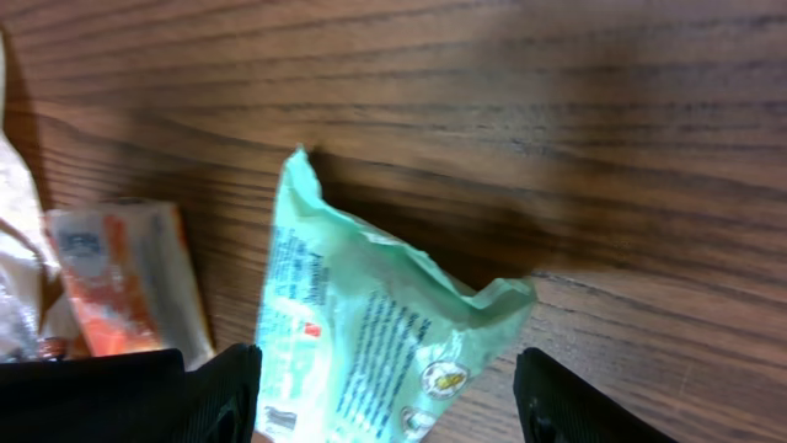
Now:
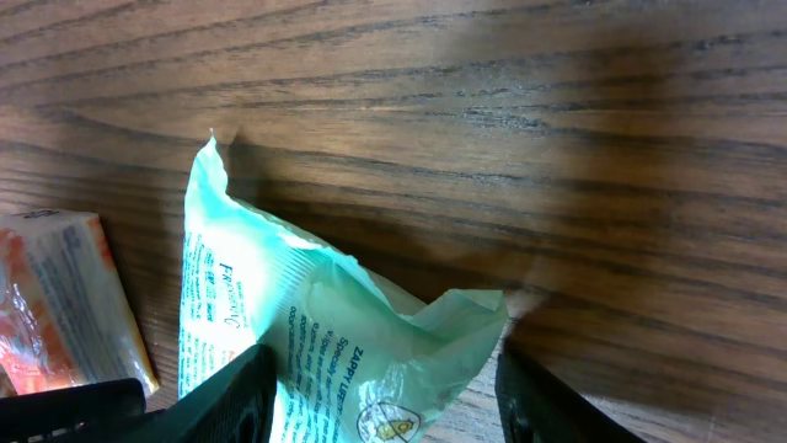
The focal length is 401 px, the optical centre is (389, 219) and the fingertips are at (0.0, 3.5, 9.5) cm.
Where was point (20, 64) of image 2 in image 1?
[120, 73]
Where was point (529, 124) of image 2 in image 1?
[558, 154]
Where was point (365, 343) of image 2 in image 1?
[432, 316]
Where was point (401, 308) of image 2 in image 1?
[460, 291]
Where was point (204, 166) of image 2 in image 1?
[294, 173]
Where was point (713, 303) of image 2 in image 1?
[688, 292]
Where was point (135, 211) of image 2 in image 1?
[210, 201]
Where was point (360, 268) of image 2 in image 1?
[430, 261]
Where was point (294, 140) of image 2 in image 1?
[366, 153]
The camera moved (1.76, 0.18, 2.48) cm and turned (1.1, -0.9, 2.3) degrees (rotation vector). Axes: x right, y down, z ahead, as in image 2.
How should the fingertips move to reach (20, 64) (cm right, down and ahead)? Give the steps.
Match in image 1: (120, 73)
Lens distortion: small
With the camera's turn undone = (120, 73) rotated by (-1.1, 0.9, -2.3) degrees = (125, 94)
Parallax in x = 125 - 20 = 105 px
Pixels from centre = 125 - 389 = -264 px
Depth = (focal length × move right - pixels from centre × move ahead) / parallax = (401 × 1.76 - (-264) × 2.48) / 105 = (705.76 - (-654.72)) / 105 = 1360.48 / 105 = 13.0 cm
Right of the camera ≈ -12.1 cm
Down from the camera ≈ -5.1 cm
Offset = (right, down, depth) - fingertips = (-12.1, -5.1, 13.0) - (0.0, 3.5, 9.5) = (-12.1, -8.6, 3.5) cm
Would the fingertips close on that exact spot? no
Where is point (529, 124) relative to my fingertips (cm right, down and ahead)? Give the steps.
Match in image 1: (558, 154)
Lens distortion: small
With the camera's turn undone = (558, 154) rotated by (-1.1, 0.9, -2.3) degrees = (562, 155)
Parallax in x = 562 - 529 = 33 px
Pixels from centre = 562 - 389 = 173 px
Depth = (focal length × move right - pixels from centre × move ahead) / parallax = (401 × 1.76 - 173 × 2.48) / 33 = (705.76 - 429.04) / 33 = 276.72 / 33 = 8.4 cm
Right of the camera = (x - centre x) × depth / focal length = (529 - 389) × 8.4 / 401 = 2.9 cm
Down from the camera = (y - centre y) × depth / focal length = (124 - 219) × 8.4 / 401 = -2.0 cm
Offset = (right, down, depth) - fingertips = (2.9, -2.0, 8.4) - (0.0, 3.5, 9.5) = (2.9, -5.5, -1.1) cm
Would the fingertips close on that exact spot? no
